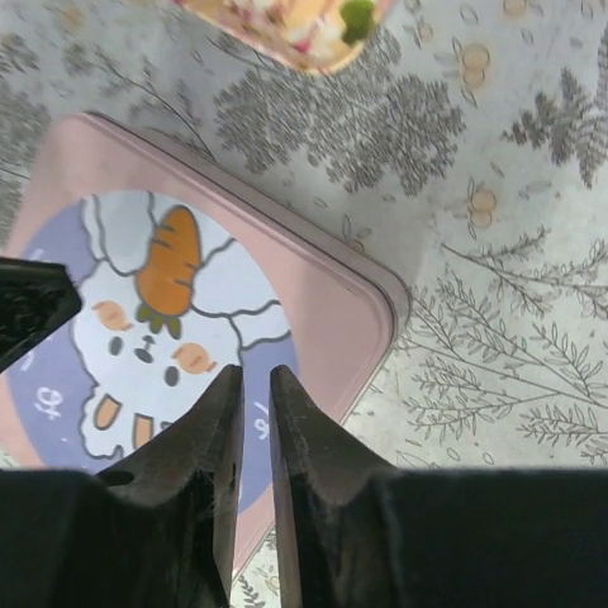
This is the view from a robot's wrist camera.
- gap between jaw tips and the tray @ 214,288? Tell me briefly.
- Roughly 8.7 cm.
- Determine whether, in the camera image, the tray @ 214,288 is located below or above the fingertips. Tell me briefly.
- The tray @ 214,288 appears above the fingertips in the camera image.
